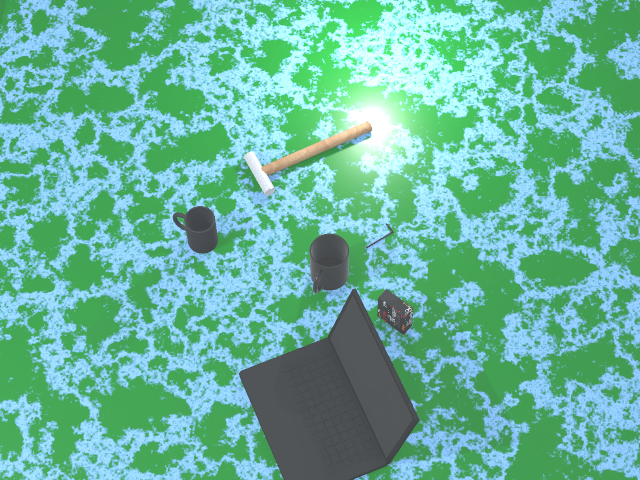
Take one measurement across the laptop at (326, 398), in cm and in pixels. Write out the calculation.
Actual size ≈ 30.9 cm
Edge pixels: (302, 347), (363, 474)
Size in the image = sqrt((363 - 302)^2 + (474 - 347)^2) = 141 px
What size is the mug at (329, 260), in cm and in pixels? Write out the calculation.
Actual size ≈ 12.4 cm
Edge pixels: (329, 234), (329, 290)
Size in the image = 290 - 234 = 56 px
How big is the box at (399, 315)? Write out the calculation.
Actual size ≈ 8.9 cm
Edge pixels: (378, 299), (411, 324)
Size in the image = sqrt((411 - 378)^2 + (324 - 299)^2) = 41 px
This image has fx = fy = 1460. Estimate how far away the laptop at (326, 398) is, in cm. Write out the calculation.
Depth = focal length * actual size / size in the image = 1460 * 30.9 / 141 = 320.0 cm
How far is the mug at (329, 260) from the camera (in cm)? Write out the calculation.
Depth = focal length * actual size / size in the image = 1460 * 12.4 / 56 = 323.3 cm
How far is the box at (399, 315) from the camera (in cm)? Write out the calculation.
Depth = focal length * actual size / size in the image = 1460 * 8.9 / 41 = 316.9 cm
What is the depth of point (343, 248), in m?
3.159
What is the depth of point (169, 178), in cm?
333.1
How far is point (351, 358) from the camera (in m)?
3.034
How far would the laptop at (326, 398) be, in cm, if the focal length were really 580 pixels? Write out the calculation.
Depth = focal length * actual size / size in the image = 580 * 30.9 / 141 = 127.1 cm
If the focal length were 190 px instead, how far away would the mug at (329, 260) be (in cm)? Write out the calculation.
Depth = focal length * actual size / size in the image = 190 * 12.4 / 56 = 42.1 cm
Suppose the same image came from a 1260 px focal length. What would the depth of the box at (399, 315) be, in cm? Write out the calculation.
Depth = focal length * actual size / size in the image = 1260 * 8.9 / 41 = 273.5 cm
